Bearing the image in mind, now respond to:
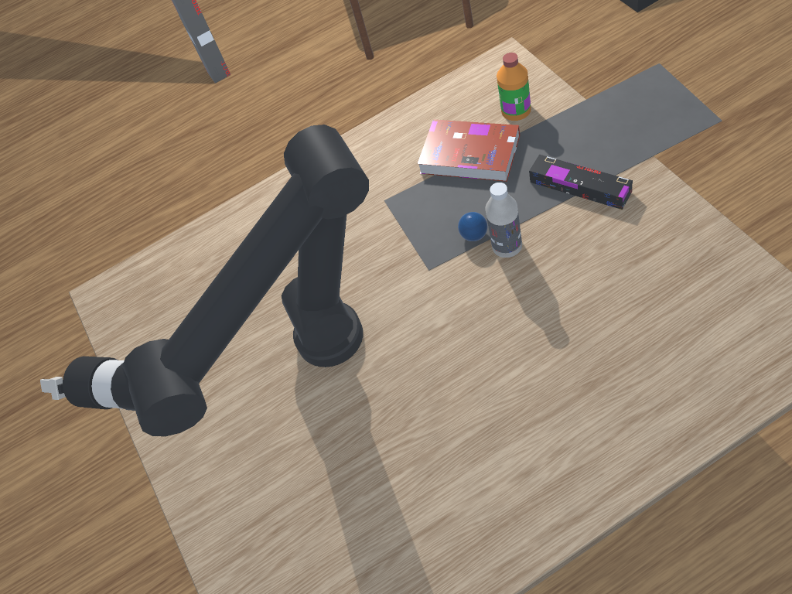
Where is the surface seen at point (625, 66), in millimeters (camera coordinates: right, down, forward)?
(762, -767, 2809)

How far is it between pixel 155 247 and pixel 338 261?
595 mm

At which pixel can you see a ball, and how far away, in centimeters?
[472,227], 160.0 centimeters

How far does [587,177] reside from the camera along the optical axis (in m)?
1.629

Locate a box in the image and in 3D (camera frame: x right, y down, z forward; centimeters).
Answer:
(581, 182), at (35.6, -22.1, 162.6)

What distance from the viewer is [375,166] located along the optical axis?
5.930ft

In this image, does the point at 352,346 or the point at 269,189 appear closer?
the point at 352,346

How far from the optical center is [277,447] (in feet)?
4.865

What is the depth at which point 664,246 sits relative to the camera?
5.092 feet

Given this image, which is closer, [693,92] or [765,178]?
[765,178]

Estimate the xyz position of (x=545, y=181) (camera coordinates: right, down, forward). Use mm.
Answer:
(295, -228, 1666)

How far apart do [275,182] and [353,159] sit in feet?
2.081

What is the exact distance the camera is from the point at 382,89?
298.3cm

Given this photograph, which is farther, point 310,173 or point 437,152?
point 437,152

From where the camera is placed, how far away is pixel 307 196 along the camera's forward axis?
1226mm

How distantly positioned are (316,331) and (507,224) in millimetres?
394

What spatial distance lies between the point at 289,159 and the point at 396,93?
177.0 cm

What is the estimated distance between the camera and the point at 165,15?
349.3 cm

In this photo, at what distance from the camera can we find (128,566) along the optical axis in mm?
2180
